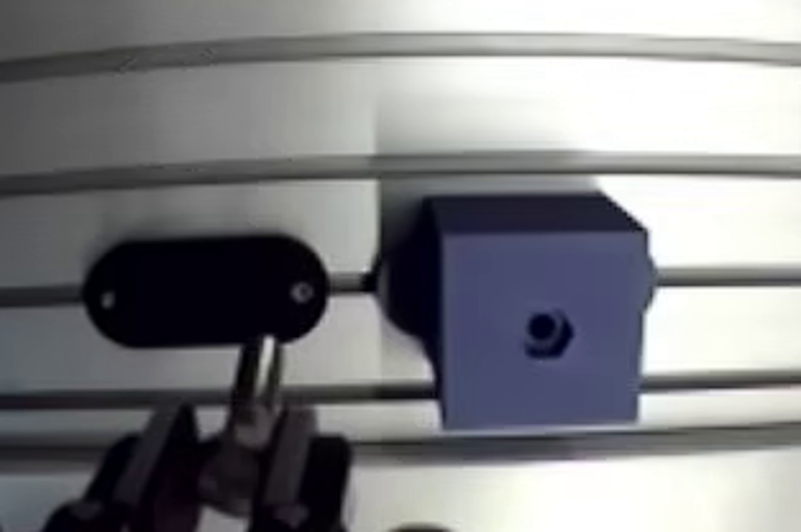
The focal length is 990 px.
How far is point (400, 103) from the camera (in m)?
0.391
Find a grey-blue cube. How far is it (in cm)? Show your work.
Position in the image: (543, 251)
Opposite edges: (440, 314), (647, 305)
Apparent span = √((647 − 440)² + (314 − 305)²) = 207 px
Physical span ≈ 7.6 cm
Depth = focal length × physical span / apparent span = 990 × 7.6 / 207 = 36.3 cm
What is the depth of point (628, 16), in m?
0.381
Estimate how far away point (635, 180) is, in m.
0.405
